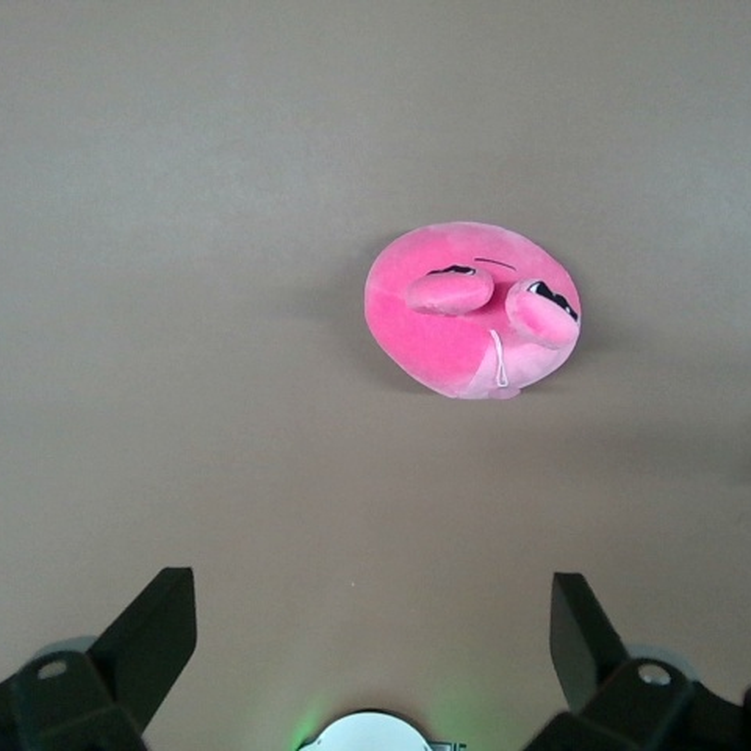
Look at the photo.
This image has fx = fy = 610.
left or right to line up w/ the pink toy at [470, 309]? right
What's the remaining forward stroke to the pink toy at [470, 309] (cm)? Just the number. 26.8
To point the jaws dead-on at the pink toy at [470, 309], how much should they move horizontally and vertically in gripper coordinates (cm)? 5.1 right, 9.0 up
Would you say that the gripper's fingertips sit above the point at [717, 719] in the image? yes
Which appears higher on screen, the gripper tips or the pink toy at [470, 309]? the pink toy at [470, 309]
